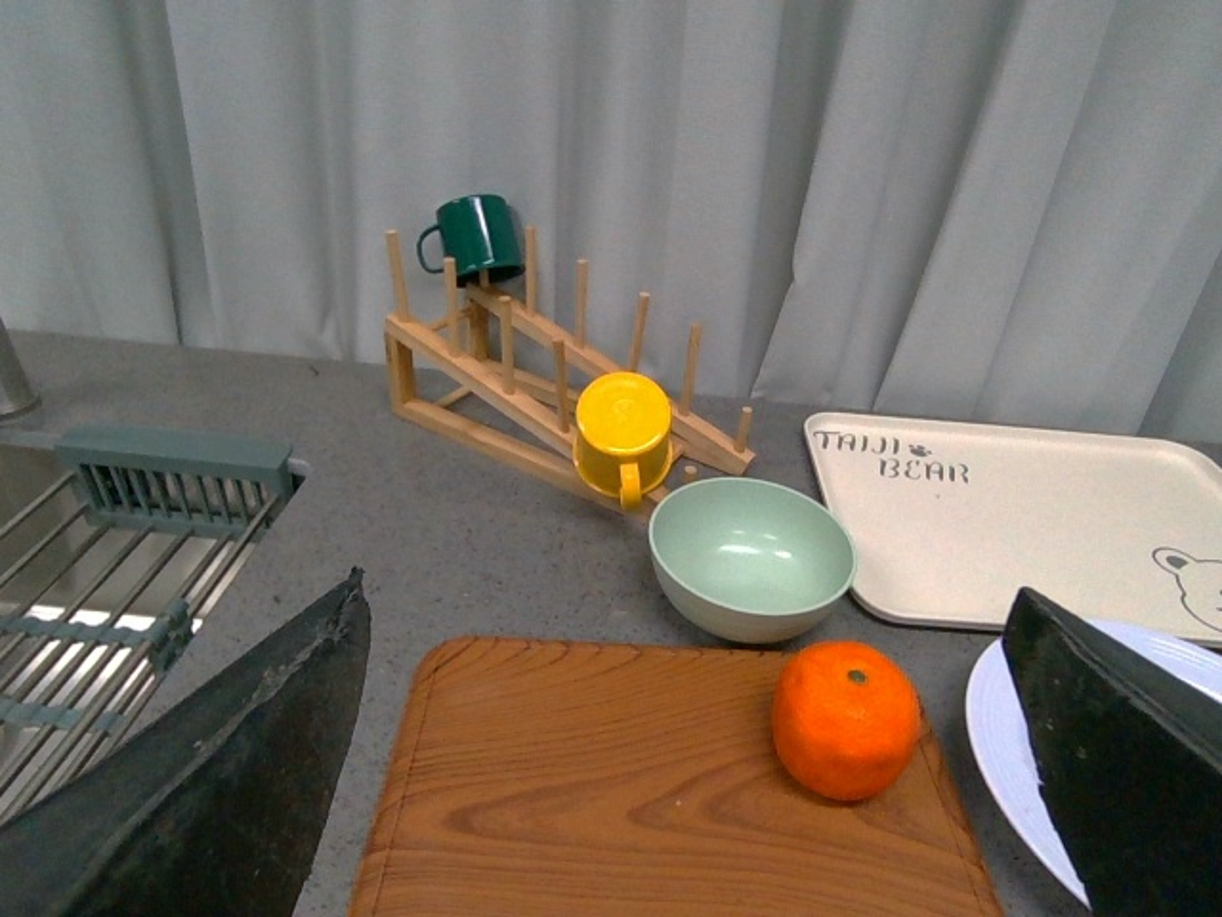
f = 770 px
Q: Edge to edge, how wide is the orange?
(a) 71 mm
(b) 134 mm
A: a
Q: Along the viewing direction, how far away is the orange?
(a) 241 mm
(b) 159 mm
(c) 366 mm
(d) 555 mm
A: c
